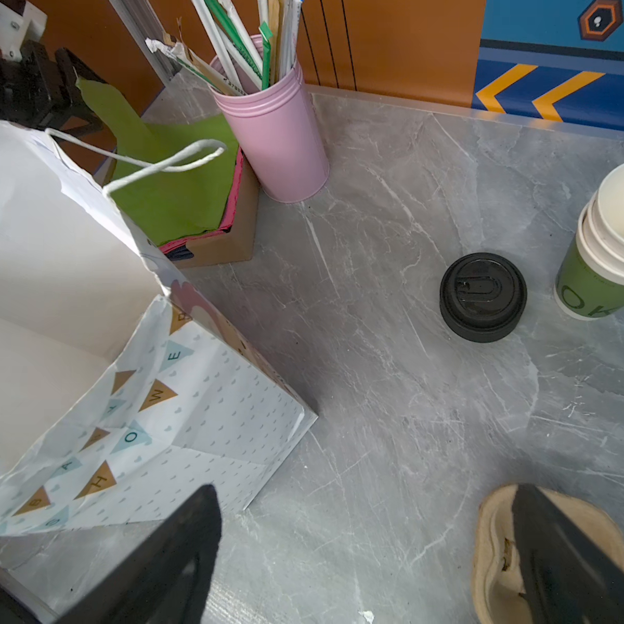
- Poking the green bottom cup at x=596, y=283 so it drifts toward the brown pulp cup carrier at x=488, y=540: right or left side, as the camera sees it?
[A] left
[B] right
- B
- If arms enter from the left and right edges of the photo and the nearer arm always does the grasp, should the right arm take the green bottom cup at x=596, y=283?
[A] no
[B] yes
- B
